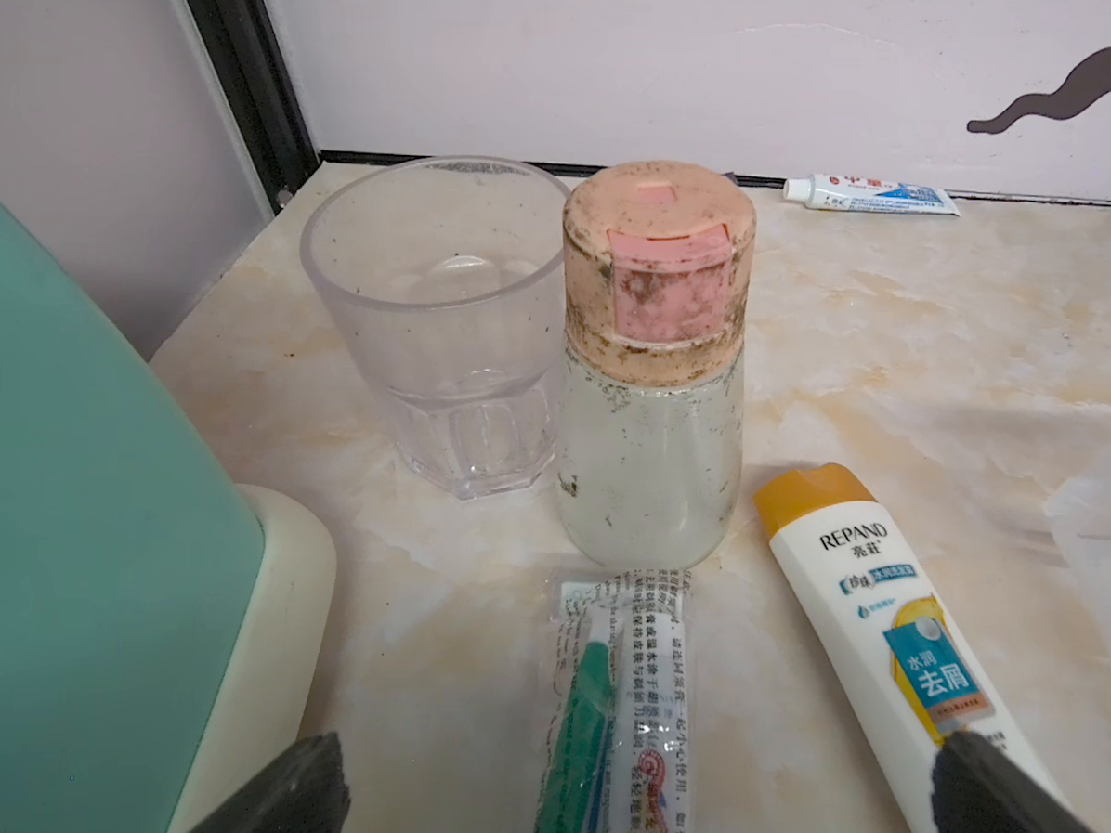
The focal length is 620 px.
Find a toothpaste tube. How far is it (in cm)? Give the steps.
Location: (824, 193)
Edge pixels: (784, 189), (951, 199)
Size in pixels = sqrt((951 - 784)**2 + (199 - 189)**2) = 167 px
Physical size ~ 10.5 cm
Depth = focal length * physical size / size in pixels = 620 * 10.5 / 167 = 39.0 cm
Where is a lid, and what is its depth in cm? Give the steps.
Location: (800, 491)
Edge pixels: (758, 512), (856, 478)
Size in pixels = sqrt((856 - 758)**2 + (512 - 478)**2) = 104 px
Physical size ~ 3.6 cm
Depth = focal length * physical size / size in pixels = 620 * 3.6 / 104 = 21.5 cm
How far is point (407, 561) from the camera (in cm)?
21.1
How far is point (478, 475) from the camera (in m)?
0.222
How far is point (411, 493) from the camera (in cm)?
22.8
